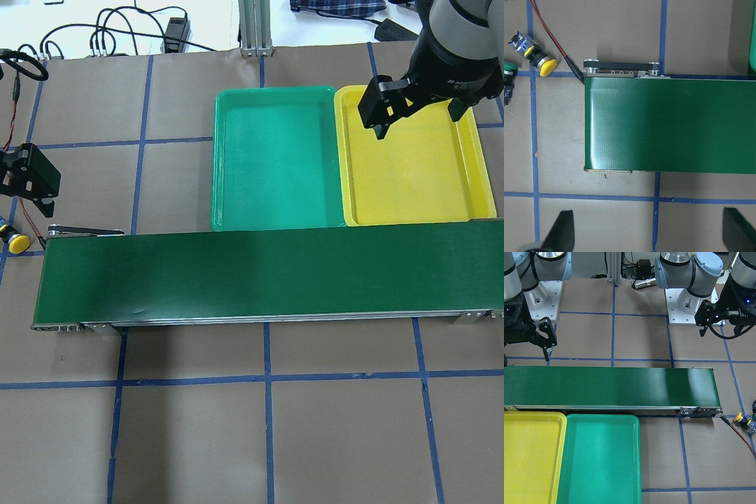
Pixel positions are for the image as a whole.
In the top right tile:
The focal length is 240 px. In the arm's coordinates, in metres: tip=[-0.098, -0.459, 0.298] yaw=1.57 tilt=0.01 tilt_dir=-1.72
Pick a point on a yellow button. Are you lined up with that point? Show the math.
Yellow button: pixel (536, 55)
Where the gripper would land: (638, 146)
Gap right in the picture ≈ -0.169 m
Gap up in the picture ≈ 0.153 m
Picture right, in the arm's axes = (cos(yaw), sin(yaw)) = (cos(1.57), sin(1.57)) = (0.001, 1.000)
Picture up, in the arm's axes = (-sin(yaw), cos(yaw)) = (-1.000, 0.001)
Move = gap right * picture right + gap up * picture up = -0.169 * (0.001, 1.000) + 0.153 * (-1.000, 0.001) = (-0.153, -0.169) m
Goal = tip + move = (-0.098, -0.459) + (-0.153, -0.169) = (-0.251, -0.628) m
Distance to move = sqrt((-0.153)^2 + (-0.169)^2) = 0.228 m
Lined up (within 0.02 m)? 0.228 >= 0.02, so no
